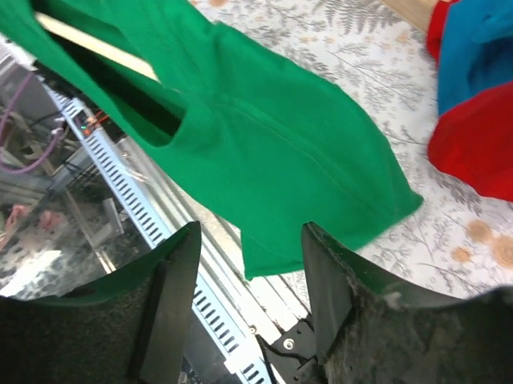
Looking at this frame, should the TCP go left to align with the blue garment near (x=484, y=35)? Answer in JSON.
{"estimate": false}

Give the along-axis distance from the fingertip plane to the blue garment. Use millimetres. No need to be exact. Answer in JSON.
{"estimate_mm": 178}

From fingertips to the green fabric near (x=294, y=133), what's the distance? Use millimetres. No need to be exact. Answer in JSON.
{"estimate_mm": 60}

